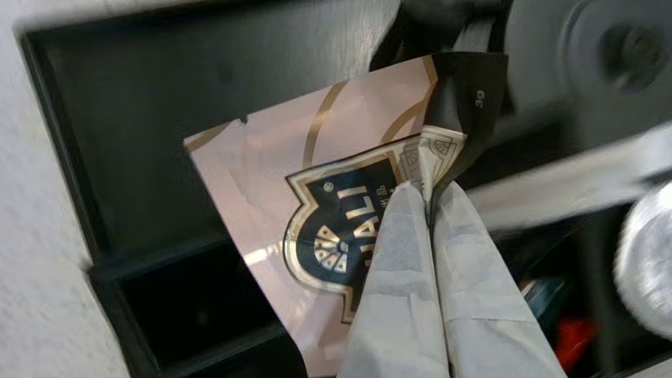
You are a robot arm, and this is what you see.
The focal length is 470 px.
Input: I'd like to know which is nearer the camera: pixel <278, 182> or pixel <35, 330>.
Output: Pixel <278, 182>, I think.
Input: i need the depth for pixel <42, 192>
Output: Roughly 23.6 cm.
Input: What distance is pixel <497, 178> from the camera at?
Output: It's 16.7 cm away.
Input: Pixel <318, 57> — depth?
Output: Pixel <318, 57> sits about 24.8 cm away.
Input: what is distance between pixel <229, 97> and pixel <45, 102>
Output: About 8.1 cm apart.
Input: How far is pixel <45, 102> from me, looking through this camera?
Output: Its depth is about 23.1 cm.
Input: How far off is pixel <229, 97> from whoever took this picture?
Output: 24.4 cm, roughly.
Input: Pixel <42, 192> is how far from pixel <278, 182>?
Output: Somewhere around 14.7 cm.
